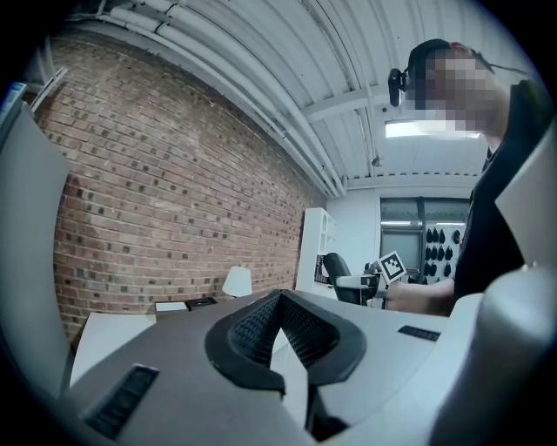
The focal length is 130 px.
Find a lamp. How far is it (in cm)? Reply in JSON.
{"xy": [237, 286], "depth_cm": 83.5}
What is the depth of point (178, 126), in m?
0.660
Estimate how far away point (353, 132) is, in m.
1.543
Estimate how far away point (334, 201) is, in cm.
287.7
